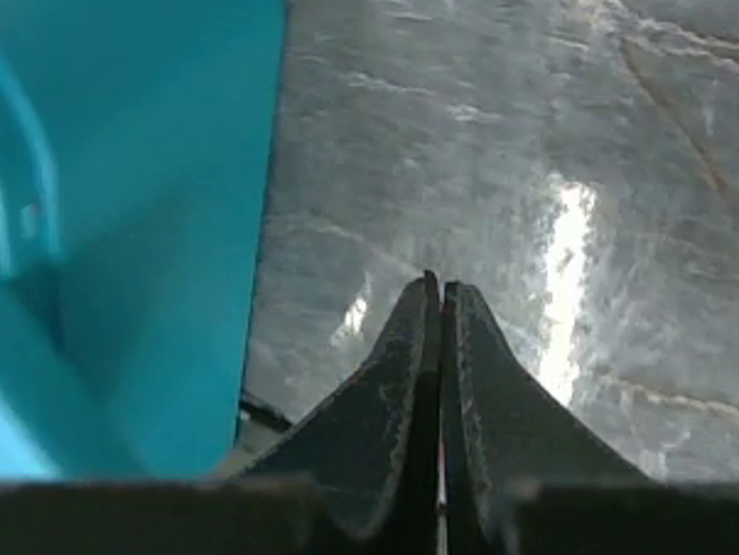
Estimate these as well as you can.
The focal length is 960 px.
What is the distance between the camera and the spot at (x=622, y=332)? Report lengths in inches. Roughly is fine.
about 7in
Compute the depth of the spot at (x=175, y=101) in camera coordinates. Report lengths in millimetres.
about 150mm
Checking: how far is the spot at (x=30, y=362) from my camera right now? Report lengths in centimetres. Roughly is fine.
about 15cm
